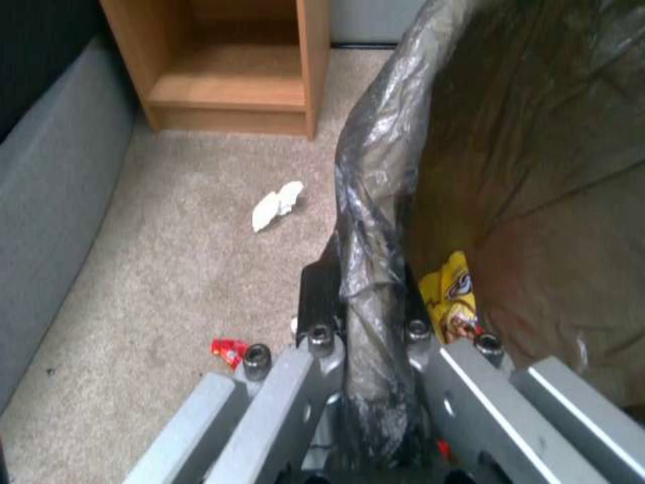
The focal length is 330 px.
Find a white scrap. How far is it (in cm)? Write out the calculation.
Pixel: (279, 204)
Endpoints: (252, 219), (303, 188)
Apparent size = sqrt((303 - 252)**2 + (219 - 188)**2) = 60 px
True size ~ 11.2 cm
Depth = focal length * true size / apparent size = 330 * 11.2 / 60 = 61.6 cm
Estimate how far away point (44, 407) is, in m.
0.49
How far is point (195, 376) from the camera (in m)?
0.52
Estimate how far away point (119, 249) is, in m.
0.65
